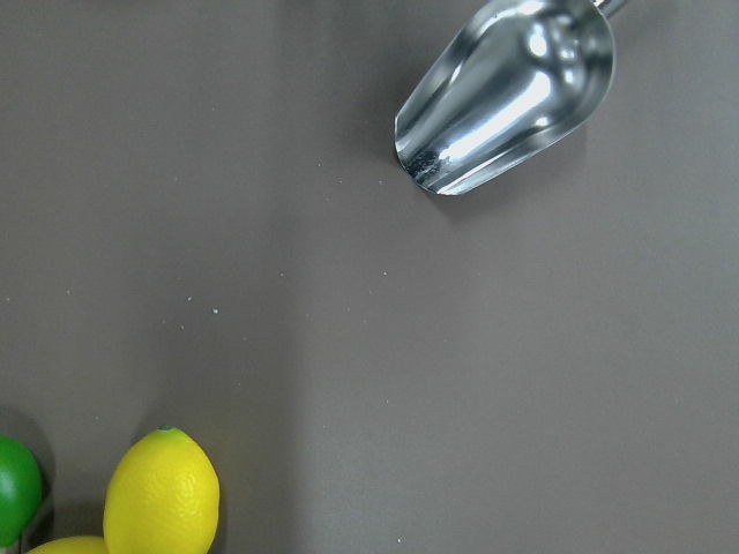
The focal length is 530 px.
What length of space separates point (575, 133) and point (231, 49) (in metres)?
0.246

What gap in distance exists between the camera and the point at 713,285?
369mm

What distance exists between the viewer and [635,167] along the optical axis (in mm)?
370

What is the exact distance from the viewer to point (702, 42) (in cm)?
37.3

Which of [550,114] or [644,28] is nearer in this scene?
[550,114]

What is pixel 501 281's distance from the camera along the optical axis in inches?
14.48

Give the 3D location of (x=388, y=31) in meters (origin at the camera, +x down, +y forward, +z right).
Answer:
(-0.170, 0.372, 0.012)

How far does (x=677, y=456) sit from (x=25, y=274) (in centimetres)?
46.4

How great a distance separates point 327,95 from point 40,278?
0.234m

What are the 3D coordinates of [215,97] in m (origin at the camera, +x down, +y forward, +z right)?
(-0.123, 0.370, -0.108)

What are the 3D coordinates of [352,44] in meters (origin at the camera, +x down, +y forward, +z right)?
(-0.161, 0.372, -0.013)

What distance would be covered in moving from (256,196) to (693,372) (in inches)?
12.76

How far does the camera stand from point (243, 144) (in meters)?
0.369

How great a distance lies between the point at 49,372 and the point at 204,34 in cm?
25.6

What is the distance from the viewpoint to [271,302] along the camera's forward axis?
1.202 ft

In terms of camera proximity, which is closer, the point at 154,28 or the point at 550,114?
the point at 550,114

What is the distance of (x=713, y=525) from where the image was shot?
36.4 cm

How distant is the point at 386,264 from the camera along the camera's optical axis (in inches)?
14.47

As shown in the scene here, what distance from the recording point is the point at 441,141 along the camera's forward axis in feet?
1.153

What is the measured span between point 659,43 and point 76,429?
19.05 inches
